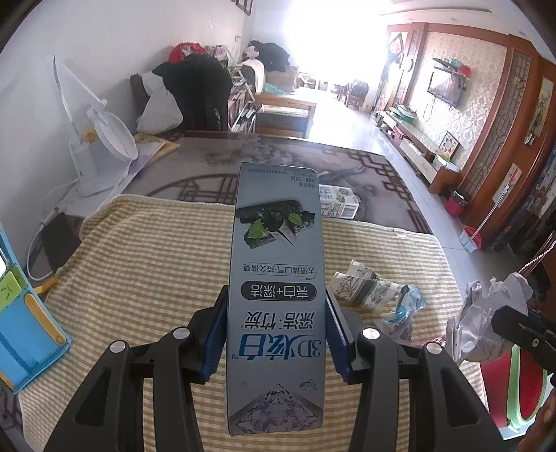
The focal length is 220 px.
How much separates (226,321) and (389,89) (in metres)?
4.875

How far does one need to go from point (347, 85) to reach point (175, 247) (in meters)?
5.220

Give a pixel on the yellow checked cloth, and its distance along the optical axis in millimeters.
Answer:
(150, 268), 278 millimeters

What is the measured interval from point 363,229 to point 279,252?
0.321m

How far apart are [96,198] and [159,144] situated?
233 mm

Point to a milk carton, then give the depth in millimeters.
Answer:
(340, 201), 376 millimeters

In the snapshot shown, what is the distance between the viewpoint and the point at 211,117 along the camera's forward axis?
72.9 centimetres

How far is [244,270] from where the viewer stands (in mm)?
101

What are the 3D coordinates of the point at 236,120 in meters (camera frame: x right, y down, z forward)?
(-0.260, -0.676, 1.292)

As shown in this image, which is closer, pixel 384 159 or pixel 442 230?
pixel 384 159

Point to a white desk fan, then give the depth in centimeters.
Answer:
(103,138), 33.2 centimeters

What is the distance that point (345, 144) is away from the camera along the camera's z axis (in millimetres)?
2556

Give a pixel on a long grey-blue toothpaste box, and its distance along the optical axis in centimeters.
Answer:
(276, 268), 10.4 centimeters

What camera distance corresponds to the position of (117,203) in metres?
0.337

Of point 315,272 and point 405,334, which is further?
point 405,334

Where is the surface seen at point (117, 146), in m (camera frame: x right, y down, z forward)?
(-0.351, -0.180, 0.373)

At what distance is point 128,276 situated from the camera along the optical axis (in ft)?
0.860

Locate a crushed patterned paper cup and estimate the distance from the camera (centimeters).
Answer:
[363, 288], 25.1 centimeters

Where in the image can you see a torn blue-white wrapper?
(403, 312)

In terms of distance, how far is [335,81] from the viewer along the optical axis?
4.192 meters

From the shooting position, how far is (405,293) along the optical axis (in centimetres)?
24.7

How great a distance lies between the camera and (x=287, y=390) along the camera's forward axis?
0.080 meters

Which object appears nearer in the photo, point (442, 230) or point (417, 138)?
point (442, 230)
